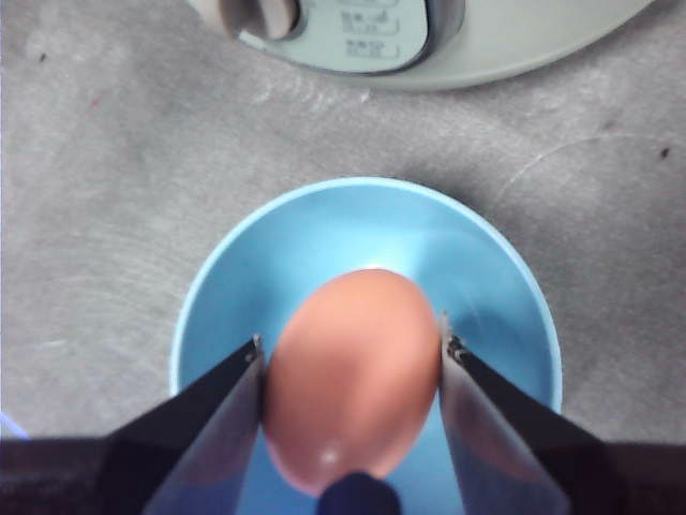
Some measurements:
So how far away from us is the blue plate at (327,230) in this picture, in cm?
Somewhere near 18.4 centimetres.
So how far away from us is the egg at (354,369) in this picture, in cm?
Somewhere near 10.9 centimetres.
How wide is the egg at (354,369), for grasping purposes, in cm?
4.1 centimetres, roughly.
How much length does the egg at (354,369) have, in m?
Approximately 0.058 metres.
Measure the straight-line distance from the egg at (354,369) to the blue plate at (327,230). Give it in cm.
Estimated: 8.3 centimetres.
